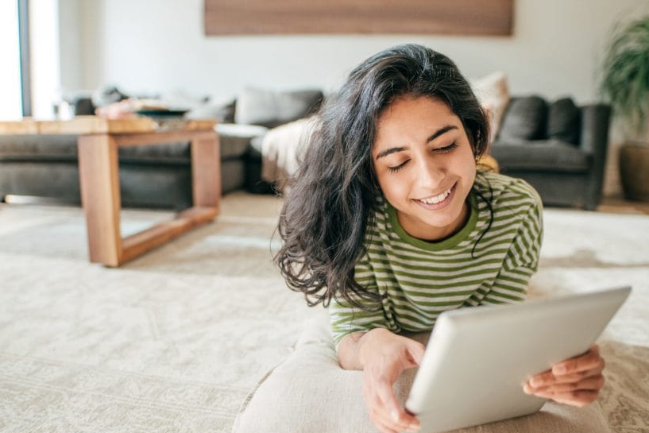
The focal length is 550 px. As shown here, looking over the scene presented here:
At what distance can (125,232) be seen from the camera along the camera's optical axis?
2455mm

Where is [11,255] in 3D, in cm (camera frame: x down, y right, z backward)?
(14, -115, -202)

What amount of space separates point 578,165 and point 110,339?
280 cm

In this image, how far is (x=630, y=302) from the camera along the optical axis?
1.60 metres

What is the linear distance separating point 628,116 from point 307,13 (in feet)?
8.13

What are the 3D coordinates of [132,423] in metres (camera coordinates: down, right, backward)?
(0.35, -0.33, -0.93)

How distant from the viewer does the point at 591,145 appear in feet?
10.6

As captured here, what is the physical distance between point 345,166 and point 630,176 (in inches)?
139

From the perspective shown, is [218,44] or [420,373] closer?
[420,373]

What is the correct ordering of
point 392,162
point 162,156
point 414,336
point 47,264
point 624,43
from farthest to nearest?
point 624,43 → point 162,156 → point 47,264 → point 414,336 → point 392,162

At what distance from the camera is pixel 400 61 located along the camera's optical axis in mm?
859

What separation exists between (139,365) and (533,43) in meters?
3.87

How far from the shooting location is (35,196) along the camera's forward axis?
123 inches

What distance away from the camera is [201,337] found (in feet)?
4.33

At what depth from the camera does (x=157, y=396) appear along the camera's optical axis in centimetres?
103

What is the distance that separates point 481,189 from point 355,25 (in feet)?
11.7

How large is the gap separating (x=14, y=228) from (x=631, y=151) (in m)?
3.71

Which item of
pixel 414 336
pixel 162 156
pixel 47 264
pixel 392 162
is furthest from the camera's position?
pixel 162 156

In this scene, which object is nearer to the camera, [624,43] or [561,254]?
[561,254]

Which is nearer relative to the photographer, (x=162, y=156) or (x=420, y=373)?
(x=420, y=373)

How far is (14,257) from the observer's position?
6.57 ft

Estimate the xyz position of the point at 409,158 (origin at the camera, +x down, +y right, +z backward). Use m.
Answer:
(-0.09, 0.13, -0.84)

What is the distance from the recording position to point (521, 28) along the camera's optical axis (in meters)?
4.11
